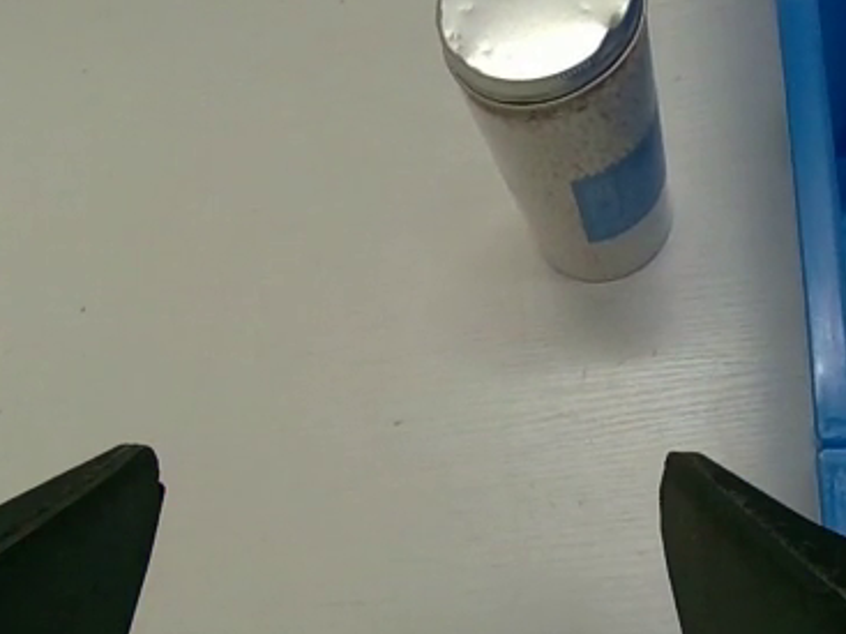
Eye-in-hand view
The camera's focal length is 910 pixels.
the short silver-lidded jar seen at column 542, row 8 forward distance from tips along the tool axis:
6.0 in
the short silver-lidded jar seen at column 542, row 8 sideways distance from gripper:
1.3 in to the right
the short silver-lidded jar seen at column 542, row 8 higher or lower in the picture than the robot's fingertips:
higher
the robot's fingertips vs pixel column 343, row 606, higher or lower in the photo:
higher
